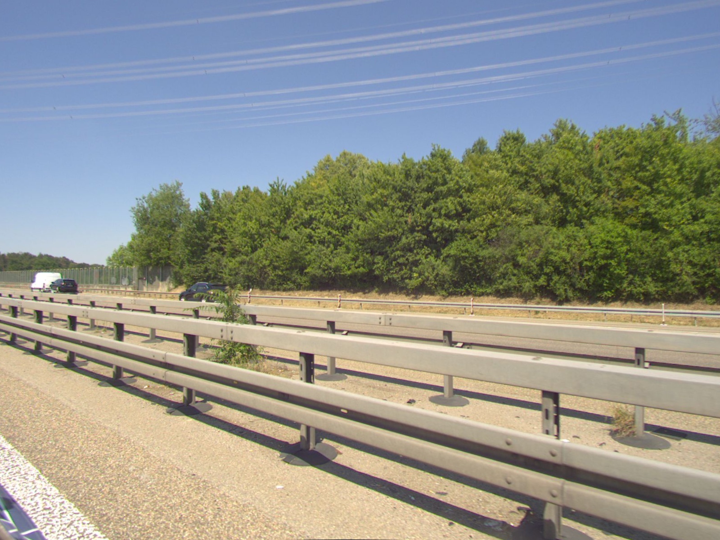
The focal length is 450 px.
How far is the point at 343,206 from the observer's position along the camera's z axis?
138 feet

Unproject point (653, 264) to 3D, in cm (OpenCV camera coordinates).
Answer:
(1821, -35, 2835)

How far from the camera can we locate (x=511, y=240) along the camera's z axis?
3155 cm

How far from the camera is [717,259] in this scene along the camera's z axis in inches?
1034

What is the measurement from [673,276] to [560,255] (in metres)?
6.33

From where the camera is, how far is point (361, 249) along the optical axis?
39130mm

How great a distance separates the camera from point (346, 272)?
128 feet

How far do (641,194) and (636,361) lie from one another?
2446 centimetres

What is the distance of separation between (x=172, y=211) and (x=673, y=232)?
172 feet

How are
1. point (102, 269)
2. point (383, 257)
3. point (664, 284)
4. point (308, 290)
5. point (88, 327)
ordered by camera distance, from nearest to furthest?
1. point (88, 327)
2. point (664, 284)
3. point (383, 257)
4. point (308, 290)
5. point (102, 269)

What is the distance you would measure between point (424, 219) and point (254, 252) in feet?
67.5

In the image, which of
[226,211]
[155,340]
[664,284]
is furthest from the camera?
[226,211]

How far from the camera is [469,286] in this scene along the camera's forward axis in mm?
34311

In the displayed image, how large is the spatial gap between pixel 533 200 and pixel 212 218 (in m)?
34.0

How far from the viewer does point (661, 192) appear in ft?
94.1

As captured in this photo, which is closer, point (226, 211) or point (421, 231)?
point (421, 231)

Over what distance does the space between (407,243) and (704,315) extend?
1917 centimetres

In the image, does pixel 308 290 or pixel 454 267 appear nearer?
pixel 454 267

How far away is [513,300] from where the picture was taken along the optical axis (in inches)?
1266

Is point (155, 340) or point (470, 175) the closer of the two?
point (155, 340)

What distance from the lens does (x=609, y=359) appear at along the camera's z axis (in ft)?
31.5

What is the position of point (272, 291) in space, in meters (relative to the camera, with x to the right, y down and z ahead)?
(-8.87, 2.07, 44.98)

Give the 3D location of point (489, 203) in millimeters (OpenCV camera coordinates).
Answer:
(9842, -4967, 34471)
